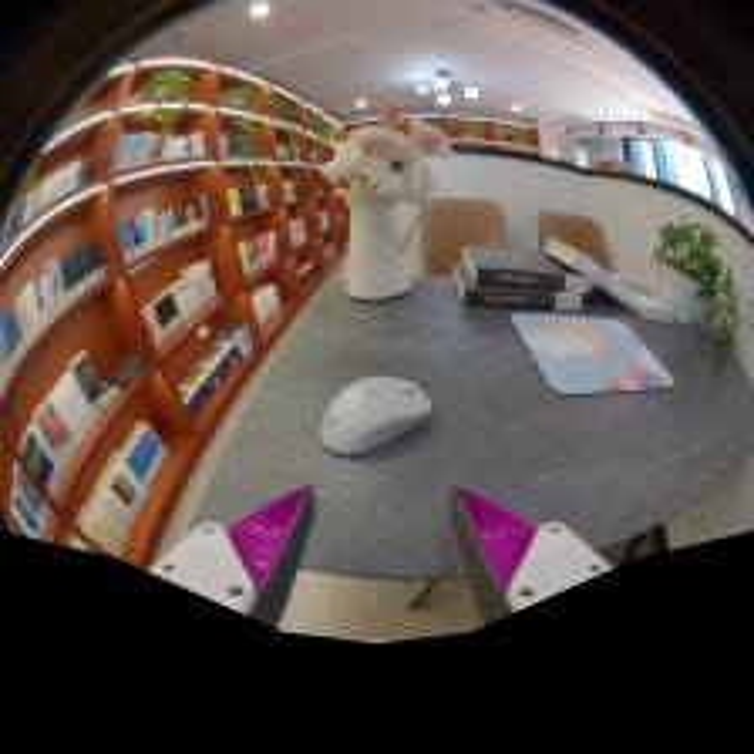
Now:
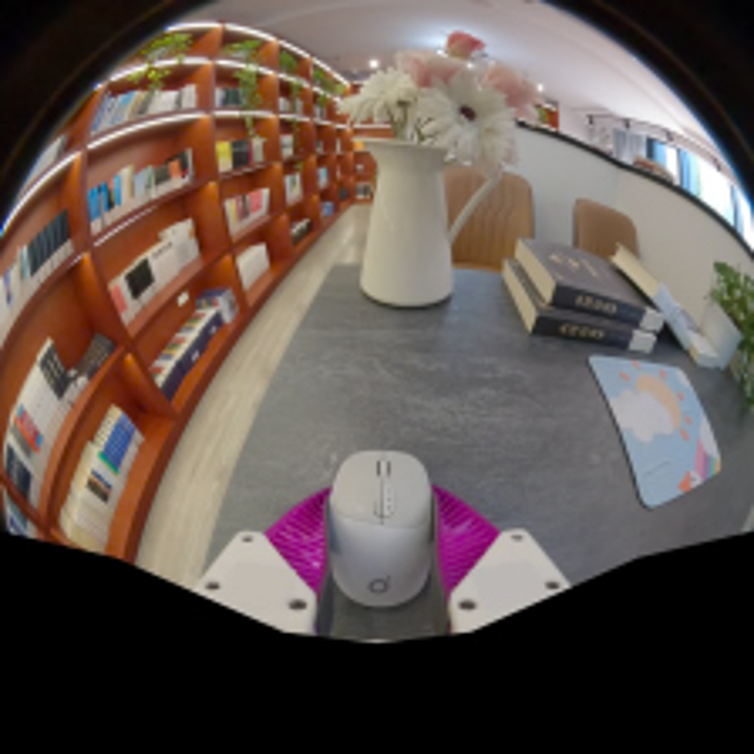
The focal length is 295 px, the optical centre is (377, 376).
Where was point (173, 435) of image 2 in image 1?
[196, 450]
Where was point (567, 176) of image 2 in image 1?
[535, 193]
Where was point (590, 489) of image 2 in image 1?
[497, 379]
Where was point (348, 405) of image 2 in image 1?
[335, 348]
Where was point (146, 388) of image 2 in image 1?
[173, 405]
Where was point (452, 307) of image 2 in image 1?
[411, 297]
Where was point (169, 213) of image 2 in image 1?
[189, 254]
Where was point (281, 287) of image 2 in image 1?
[292, 324]
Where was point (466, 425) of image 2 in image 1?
[406, 350]
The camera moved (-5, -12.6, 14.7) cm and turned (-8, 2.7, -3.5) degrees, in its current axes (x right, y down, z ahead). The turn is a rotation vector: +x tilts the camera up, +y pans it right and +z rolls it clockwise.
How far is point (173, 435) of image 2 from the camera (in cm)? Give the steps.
In image 1: (196, 450)
Lens distortion: too large to triangulate
Depth by eye: about 104.9 cm
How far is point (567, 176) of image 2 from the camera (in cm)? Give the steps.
In image 1: (535, 193)
Lens distortion: too large to triangulate
Depth by eye: about 89.4 cm
